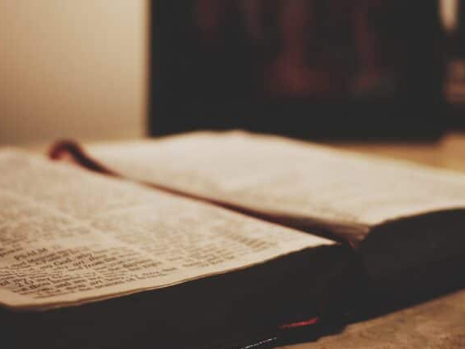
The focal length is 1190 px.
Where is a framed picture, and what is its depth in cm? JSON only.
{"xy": [294, 24], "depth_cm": 87.5}
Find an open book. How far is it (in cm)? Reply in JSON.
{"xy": [355, 202], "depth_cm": 51.6}
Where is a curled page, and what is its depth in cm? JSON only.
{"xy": [43, 228], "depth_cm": 47.9}
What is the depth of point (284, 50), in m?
0.870
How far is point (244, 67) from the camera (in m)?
0.858
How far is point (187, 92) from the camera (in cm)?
84.3
